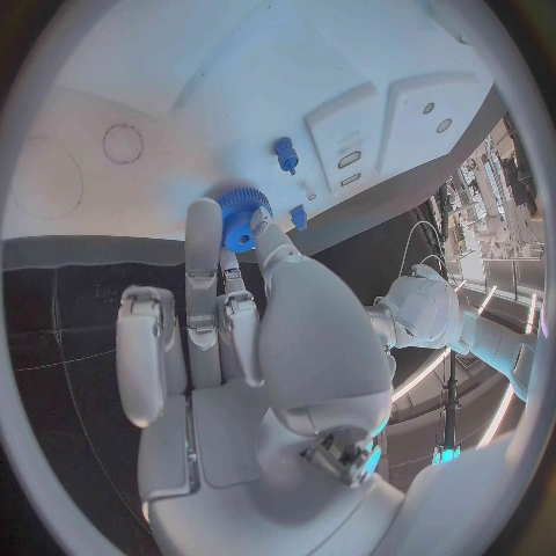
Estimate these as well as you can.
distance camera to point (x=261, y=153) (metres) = 0.100
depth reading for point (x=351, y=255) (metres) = 0.615
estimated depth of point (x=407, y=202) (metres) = 0.334
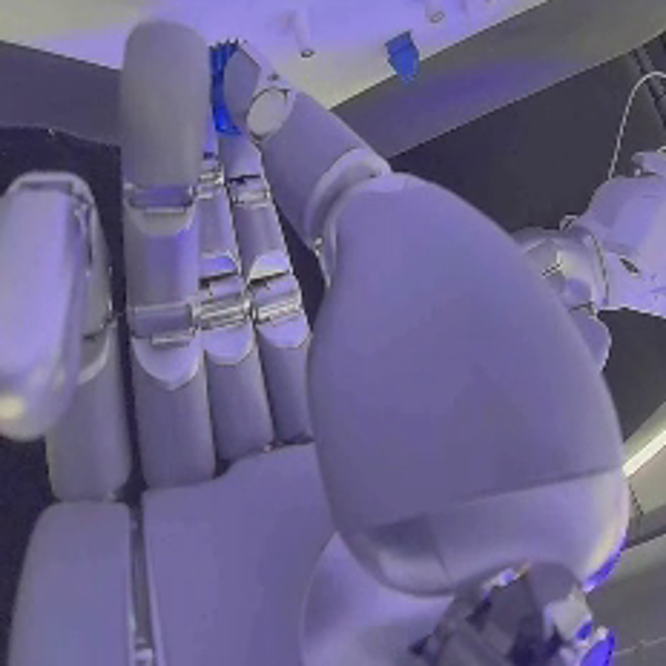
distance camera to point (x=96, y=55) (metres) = 0.137
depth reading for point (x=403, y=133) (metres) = 0.546
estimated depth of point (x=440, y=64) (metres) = 0.301
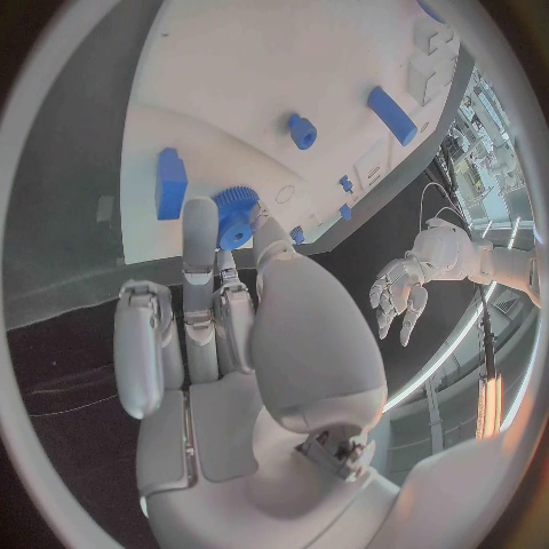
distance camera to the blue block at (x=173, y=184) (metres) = 0.055
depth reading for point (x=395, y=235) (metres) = 0.587
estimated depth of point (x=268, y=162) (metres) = 0.109
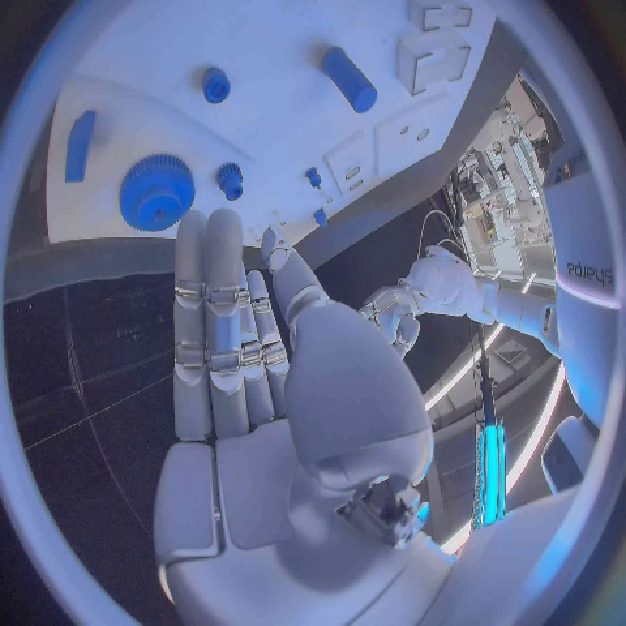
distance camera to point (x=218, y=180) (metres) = 0.127
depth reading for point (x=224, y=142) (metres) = 0.101
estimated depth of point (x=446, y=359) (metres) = 1.100
